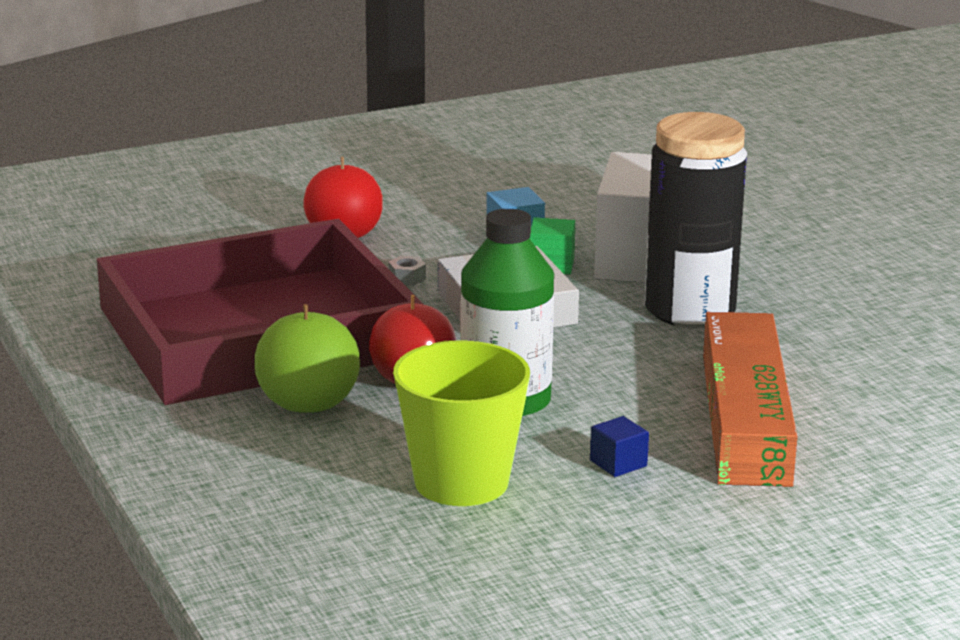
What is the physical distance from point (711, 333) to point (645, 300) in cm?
12.1

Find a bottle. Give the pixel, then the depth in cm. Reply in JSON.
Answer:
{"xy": [512, 299], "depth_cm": 134.0}

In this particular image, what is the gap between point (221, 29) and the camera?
4949 millimetres

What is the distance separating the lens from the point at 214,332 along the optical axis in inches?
58.53

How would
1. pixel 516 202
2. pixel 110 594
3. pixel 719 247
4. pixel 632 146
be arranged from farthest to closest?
pixel 110 594
pixel 632 146
pixel 516 202
pixel 719 247

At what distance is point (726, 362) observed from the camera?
4.500ft

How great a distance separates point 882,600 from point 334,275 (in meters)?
0.566

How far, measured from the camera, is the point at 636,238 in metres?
1.563

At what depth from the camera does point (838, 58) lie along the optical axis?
2.085 m

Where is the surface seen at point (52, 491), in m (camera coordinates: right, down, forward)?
(-0.622, 0.249, 2.946)

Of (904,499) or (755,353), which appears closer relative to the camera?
(904,499)

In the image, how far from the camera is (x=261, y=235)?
1553mm

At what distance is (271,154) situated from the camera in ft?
5.985

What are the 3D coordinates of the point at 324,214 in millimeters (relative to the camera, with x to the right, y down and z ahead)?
(-124, -84, 1617)

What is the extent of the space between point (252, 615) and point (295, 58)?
145.18 inches

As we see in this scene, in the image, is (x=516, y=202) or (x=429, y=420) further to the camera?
(x=516, y=202)

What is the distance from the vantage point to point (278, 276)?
1.574 m

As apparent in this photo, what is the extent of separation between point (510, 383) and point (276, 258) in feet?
1.115

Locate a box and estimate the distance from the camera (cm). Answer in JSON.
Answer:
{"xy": [748, 400], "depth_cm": 132.2}
